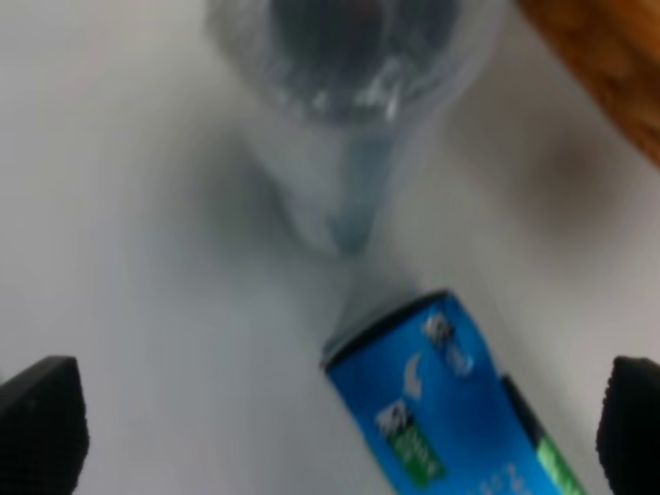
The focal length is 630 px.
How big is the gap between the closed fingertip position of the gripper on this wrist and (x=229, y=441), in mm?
115

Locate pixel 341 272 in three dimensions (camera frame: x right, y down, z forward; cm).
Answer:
(0.4, 0.9, 23.1)

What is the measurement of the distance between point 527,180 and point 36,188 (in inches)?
7.15

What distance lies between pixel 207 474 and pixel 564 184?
167mm

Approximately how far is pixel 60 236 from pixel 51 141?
0.04 meters

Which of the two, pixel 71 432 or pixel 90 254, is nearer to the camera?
pixel 71 432

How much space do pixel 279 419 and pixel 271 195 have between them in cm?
8.1

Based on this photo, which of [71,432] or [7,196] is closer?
[71,432]

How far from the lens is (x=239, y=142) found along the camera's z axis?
23.6 cm

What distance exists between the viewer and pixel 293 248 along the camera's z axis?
232mm

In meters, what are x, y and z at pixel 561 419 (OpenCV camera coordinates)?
(0.082, 0.061, 0.227)

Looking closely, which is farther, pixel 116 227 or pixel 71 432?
pixel 116 227

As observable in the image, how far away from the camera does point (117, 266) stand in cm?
22.9

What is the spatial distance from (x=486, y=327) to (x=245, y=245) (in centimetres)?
9.3

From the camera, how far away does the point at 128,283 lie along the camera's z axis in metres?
0.23

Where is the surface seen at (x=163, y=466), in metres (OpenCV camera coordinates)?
(-0.059, 0.076, 0.220)

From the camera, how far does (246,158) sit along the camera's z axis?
0.24m

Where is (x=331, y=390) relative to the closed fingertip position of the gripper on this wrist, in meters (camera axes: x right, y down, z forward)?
(-0.003, 0.021, 0.105)

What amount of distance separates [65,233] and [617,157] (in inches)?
8.12

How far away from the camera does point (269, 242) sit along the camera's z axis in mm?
232

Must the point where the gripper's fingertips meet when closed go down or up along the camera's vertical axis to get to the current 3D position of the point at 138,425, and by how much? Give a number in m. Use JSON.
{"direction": "down", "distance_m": 0.032}

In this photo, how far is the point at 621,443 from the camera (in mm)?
114

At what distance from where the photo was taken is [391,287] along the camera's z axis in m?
0.23

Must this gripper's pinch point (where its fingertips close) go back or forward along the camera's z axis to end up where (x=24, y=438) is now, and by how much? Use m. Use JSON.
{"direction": "back", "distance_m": 0.023}

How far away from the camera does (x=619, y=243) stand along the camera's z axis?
9.25 inches
